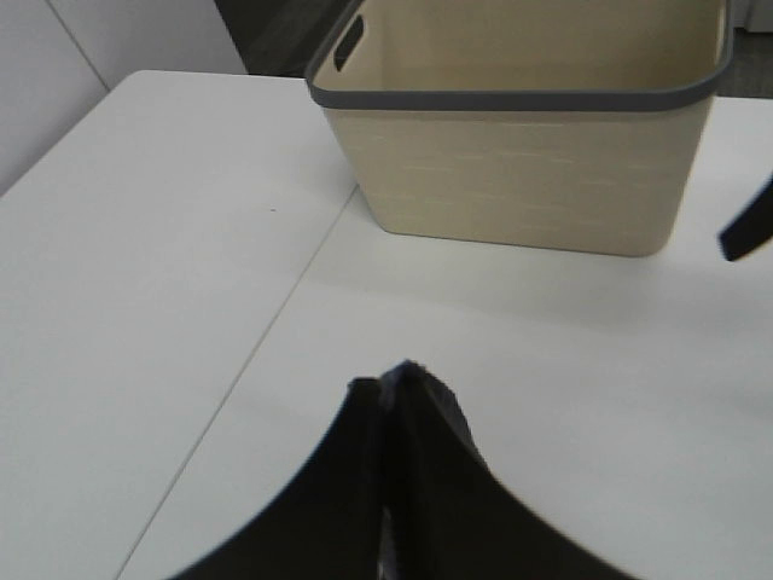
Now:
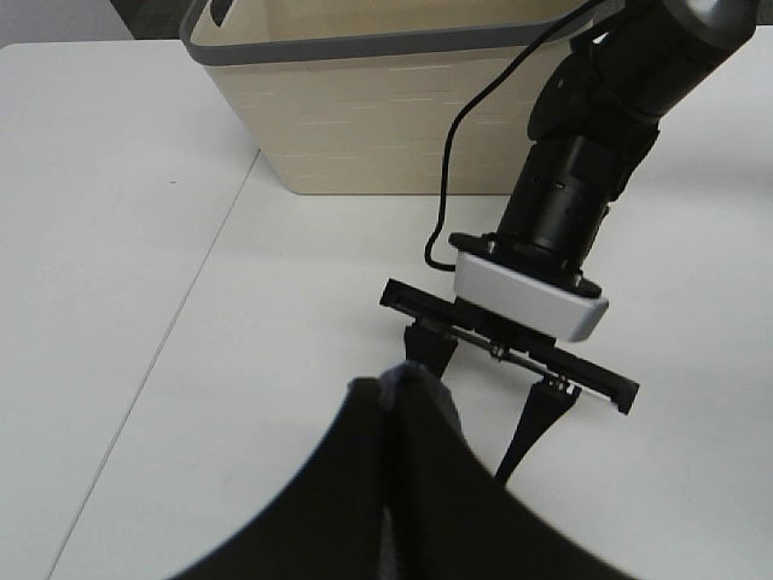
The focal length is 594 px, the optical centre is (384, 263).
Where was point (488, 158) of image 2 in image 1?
[590, 218]
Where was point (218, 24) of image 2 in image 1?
[338, 70]
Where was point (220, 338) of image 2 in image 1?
[303, 366]
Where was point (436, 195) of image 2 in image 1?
[530, 247]
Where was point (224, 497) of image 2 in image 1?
hidden
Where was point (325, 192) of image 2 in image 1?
[418, 234]
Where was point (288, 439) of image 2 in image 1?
hidden
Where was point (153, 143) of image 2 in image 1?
[259, 171]
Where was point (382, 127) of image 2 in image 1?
[484, 177]
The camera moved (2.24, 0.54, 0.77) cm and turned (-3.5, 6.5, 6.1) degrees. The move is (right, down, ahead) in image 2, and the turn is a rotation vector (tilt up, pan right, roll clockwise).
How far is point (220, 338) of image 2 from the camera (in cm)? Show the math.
Match in image 1: (303, 366)
Lens distortion: small
Without the rotation = (303, 366) rotated by (3.5, -6.5, -6.1) degrees = (244, 342)
Disparity in x = 244 - 220 = 24 px
Pixels from centre = 244 - 384 = -140 px
Depth = (focal length * move right - pixels from centre * move ahead) / disparity = (594 * 2.24 - (-140) * 0.77) / 24 = (1330.56 - (-107.8)) / 24 = 1438.36 / 24 = 59.9 cm
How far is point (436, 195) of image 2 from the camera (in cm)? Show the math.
Match in image 1: (530, 247)
Lens distortion: small
Without the rotation = (530, 247) rotated by (3.5, -6.5, -6.1) degrees = (456, 200)
Disparity in x = 456 - 436 = 20 px
Pixels from centre = 456 - 384 = 72 px
Depth = (focal length * move right - pixels from centre * move ahead) / disparity = (594 * 2.24 - 72 * 0.77) / 20 = (1330.56 - 55.44) / 20 = 1275.12 / 20 = 63.8 cm
